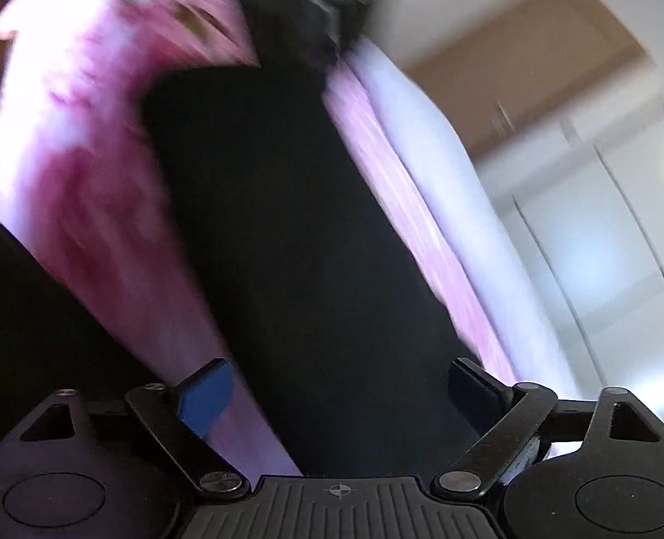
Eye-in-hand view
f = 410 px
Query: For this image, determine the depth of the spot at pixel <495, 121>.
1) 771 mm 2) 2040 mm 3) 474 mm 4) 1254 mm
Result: 2)
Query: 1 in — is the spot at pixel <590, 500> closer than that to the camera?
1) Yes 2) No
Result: 2)
